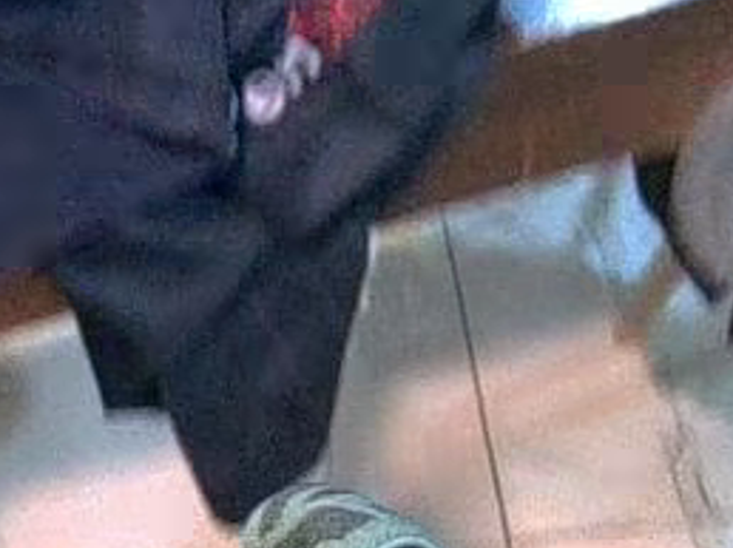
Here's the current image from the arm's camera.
<question>Give the depth of point (282, 29) relative to the camera. Reply in plain English.</question>
<answer>Estimated at 12.8 inches.</answer>
<question>closest to cam between point (279, 435) and point (654, 532)? Reply in plain English.</question>
<answer>Should be point (279, 435).</answer>
<question>As seen in the photo, which lies farther from the camera: point (214, 347) or point (532, 447)? Reply in plain English.</question>
<answer>My answer is point (532, 447).</answer>
<question>the depth at point (75, 271)? Reply in plain English.</question>
<answer>The camera is 13.4 inches from point (75, 271).</answer>
<question>Checking: how far is point (703, 92) from my camera right now? Reply in plain English.</question>
<answer>It's 16.7 inches away.</answer>
